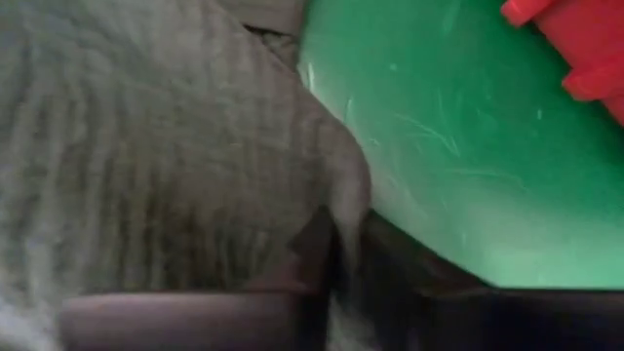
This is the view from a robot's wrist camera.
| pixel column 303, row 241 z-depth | 7.9 centimeters |
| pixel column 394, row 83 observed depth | 10.9 centimeters |
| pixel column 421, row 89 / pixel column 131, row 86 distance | 10.0 centimeters |
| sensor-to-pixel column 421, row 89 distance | 10.9 centimeters |
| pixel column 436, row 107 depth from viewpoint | 10.9 centimeters |
